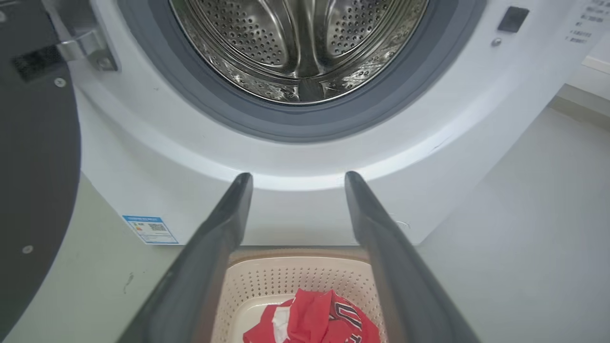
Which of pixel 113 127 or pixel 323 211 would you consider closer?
pixel 113 127

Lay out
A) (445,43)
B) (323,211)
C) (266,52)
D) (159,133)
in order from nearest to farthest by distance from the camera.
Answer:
(445,43), (159,133), (323,211), (266,52)

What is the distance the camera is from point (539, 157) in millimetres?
847

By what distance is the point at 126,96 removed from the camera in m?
0.27

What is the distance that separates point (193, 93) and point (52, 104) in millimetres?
122

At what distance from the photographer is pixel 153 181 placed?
34.5cm

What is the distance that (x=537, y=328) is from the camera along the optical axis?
1.473 feet

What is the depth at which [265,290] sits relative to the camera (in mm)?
445

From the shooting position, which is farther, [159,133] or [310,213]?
[310,213]

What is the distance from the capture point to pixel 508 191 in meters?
0.71

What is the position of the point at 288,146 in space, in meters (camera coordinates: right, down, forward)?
(-0.021, -0.027, 0.333)

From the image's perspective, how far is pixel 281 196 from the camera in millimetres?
382

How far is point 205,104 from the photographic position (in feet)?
0.92

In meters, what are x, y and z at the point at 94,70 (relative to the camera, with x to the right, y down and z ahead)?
(-0.220, -0.100, 0.241)

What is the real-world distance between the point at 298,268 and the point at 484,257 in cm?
47.3

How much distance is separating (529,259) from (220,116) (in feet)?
2.52

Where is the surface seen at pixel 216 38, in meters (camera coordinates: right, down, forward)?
(-0.209, -0.302, 0.561)

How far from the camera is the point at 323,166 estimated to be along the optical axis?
1.184 ft

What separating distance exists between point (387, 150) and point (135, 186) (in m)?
0.38

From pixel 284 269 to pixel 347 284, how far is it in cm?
12.3

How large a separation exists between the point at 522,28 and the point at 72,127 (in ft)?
1.47

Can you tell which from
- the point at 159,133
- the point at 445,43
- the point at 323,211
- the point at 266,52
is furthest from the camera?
the point at 266,52

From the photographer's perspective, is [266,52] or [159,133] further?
[266,52]
